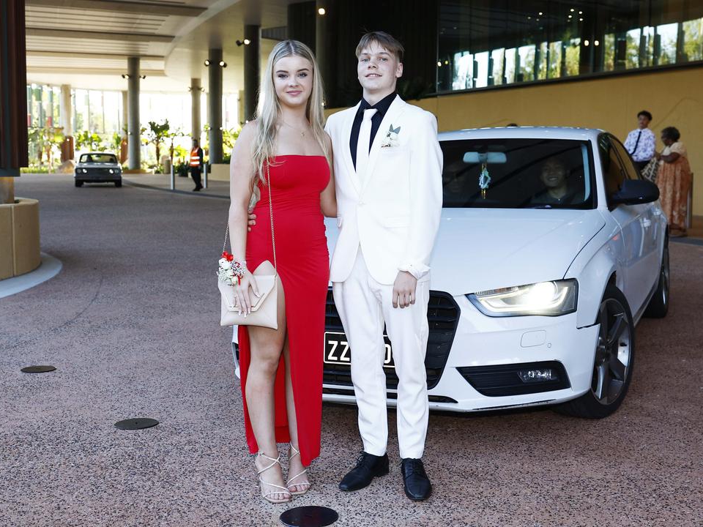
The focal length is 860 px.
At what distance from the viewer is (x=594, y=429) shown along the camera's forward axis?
4.28 m

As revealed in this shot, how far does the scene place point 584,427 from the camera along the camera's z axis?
4307 mm

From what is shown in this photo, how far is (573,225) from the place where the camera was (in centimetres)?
451

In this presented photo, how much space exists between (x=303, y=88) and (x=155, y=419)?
2100mm

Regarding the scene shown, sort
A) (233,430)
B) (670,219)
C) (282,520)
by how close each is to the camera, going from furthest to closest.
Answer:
(670,219) → (233,430) → (282,520)

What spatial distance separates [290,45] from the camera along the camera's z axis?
10.8ft

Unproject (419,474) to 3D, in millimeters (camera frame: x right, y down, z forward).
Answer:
(272, 848, 3447)

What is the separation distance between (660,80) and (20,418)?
61.0 ft

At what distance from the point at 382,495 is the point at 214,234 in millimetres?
11397

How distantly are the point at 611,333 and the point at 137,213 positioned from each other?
54.0 feet

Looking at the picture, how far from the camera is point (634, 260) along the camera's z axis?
520cm

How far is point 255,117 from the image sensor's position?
10.8ft

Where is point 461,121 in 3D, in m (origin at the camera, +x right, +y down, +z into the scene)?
(3.49, -4.52, 27.21)

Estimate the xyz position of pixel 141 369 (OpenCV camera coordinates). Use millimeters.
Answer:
(-1348, 680, 5531)

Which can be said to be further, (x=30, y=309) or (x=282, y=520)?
(x=30, y=309)

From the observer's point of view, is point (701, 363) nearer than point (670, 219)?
Yes

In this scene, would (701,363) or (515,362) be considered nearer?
(515,362)

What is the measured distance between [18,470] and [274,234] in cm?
162

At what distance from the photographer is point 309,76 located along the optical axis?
3.26m

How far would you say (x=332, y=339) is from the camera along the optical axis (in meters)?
3.94

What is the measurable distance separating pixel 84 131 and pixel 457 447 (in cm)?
7963

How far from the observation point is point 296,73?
322 centimetres

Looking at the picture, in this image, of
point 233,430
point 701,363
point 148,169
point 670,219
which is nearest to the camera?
point 233,430
